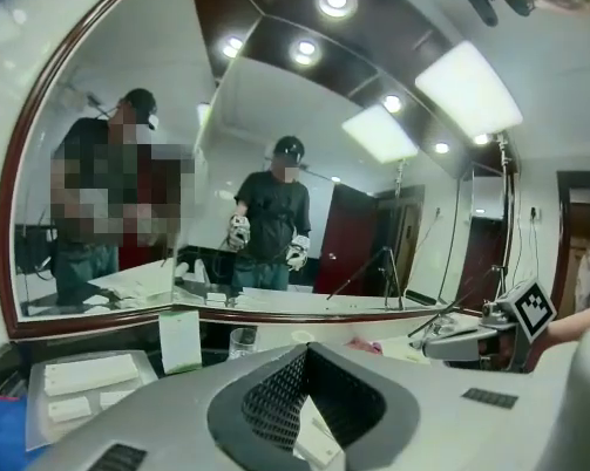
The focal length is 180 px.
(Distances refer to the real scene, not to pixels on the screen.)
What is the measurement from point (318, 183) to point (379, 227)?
997 mm

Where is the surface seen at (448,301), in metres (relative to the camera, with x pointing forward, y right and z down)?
(1.107, 1.277, 0.527)

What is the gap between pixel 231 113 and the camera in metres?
1.473

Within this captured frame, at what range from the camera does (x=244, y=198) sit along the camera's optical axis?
1.108 meters

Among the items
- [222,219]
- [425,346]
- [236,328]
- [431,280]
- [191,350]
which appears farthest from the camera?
[222,219]

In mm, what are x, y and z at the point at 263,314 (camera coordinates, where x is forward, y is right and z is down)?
(467, -92, 223)

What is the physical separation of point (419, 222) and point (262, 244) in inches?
61.27

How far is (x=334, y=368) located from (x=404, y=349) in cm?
76.9

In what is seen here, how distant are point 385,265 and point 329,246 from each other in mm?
1047

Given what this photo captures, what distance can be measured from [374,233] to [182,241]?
2.238 metres

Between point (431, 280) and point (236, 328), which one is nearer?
point (236, 328)

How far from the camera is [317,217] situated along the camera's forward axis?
2111mm

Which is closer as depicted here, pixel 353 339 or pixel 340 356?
pixel 340 356

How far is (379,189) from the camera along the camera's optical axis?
2.324 m

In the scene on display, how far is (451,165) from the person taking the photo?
1098 millimetres

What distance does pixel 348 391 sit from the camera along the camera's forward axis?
0.181 feet

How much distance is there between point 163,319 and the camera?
1.040 ft

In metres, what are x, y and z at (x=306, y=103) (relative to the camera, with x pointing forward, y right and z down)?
(1.240, 0.081, -1.046)

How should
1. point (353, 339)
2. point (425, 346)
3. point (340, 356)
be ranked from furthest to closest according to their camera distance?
1. point (353, 339)
2. point (425, 346)
3. point (340, 356)

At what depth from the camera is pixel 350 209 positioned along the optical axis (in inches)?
83.85

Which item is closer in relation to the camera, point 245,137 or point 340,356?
point 340,356

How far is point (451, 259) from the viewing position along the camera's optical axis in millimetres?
1186

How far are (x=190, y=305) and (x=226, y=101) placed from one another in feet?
5.420
